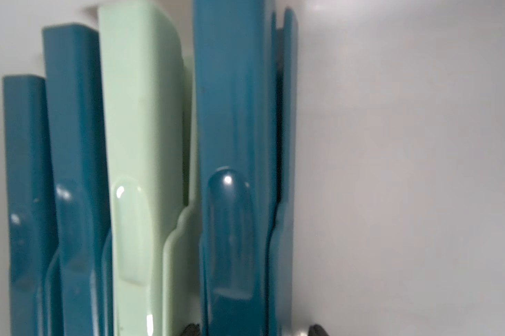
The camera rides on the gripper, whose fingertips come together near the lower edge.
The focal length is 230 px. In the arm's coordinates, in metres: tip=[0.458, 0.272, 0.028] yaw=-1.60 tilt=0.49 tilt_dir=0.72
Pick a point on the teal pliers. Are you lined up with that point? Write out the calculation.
Teal pliers: pixel (235, 137)
Spot straight below the gripper: (253, 334)
Error right in the picture: about 0.005 m (measured in the arm's xy plane; from this camera angle, the point appears left of the landing spot)
Error up in the picture: about 0.069 m
Picture right, in the arm's axes = (cos(yaw), sin(yaw)) = (cos(-1.60), sin(-1.60)) = (-0.029, -1.000)
Picture up, in the arm's axes = (-sin(yaw), cos(yaw)) = (1.000, -0.029)
Move = error right * picture right + error up * picture up = 0.005 * (-0.029, -1.000) + 0.069 * (1.000, -0.029) = (0.069, -0.007) m
Target = tip + move = (0.458, 0.272) + (0.069, -0.007) = (0.527, 0.265) m
Length of the move = sqrt(0.069^2 + (-0.007)^2) = 0.069 m
Lined up (within 0.02 m)? 0.069 >= 0.02, so no
